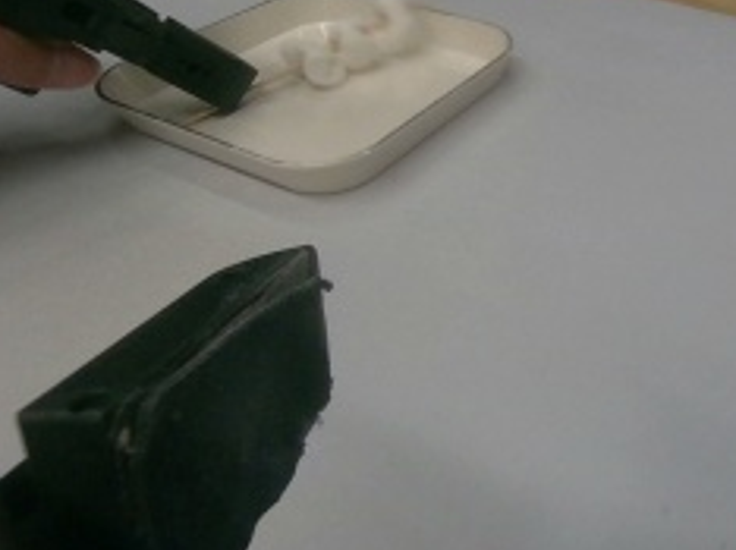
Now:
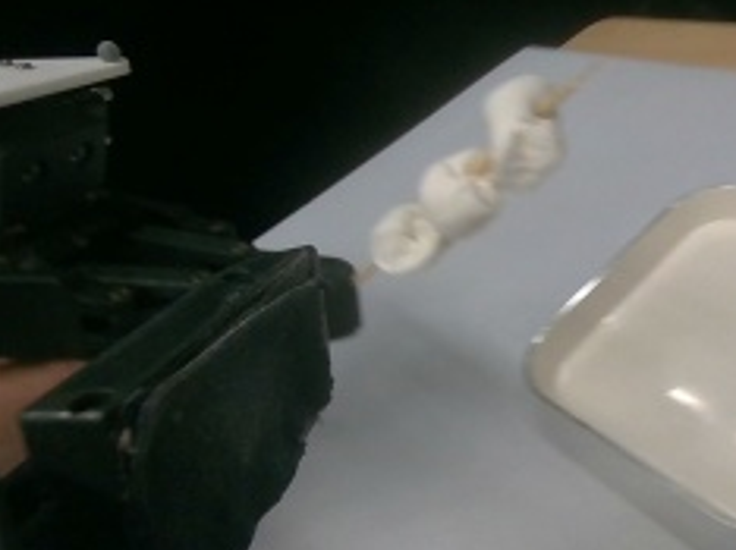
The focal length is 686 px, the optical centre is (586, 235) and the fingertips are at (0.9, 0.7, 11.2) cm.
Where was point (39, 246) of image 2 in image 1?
out of view
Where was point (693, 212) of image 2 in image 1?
[303, 6]
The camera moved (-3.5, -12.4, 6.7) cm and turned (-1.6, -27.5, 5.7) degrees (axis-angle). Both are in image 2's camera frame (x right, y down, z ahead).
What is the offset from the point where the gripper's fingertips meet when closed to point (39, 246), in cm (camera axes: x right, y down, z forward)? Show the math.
In image 1: out of view, so can't triangulate
Estimated depth ≈ 21.1 cm
Right of the camera ≈ -17.0 cm
Down from the camera ≈ 0.4 cm
Offset = (right, down, depth) − fingertips = (-17.0, 0.4, 21.1) − (0.9, 0.7, 11.2) = (-17.9, -0.3, 9.9) cm
Would closing now pinch that exact spot? no
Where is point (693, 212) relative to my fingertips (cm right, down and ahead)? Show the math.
In image 1: (303, 6)
Lens distortion: small
With the camera's turn undone = (303, 6) rotated by (1.6, 27.5, -5.7) degrees = (625, 15)
Parallax in y = 15 − 212 = -197 px
Pixels from centre = 15 − 235 = -220 px
Depth = (focal length × move down − pixels from centre × move ahead) / parallax = (686 × (-12.4) − (-220) × 6.7) / (-197) = (-8506.4 − (-1474)) / (-197) = -7032.4 / (-197) = 35.7 cm
Right of the camera = (x − centre x) × depth / focal length = (693 − 586) × 35.7 / 686 = 5.6 cm
Down from the camera = (y − centre y) × depth / focal length = (212 − 235) × 35.7 / 686 = -1.2 cm
Offset = (right, down, depth) − fingertips = (5.6, -1.2, 35.7) − (0.9, 0.7, 11.2) = (4.7, -1.9, 24.5) cm
Would closing now pinch that exact spot? no
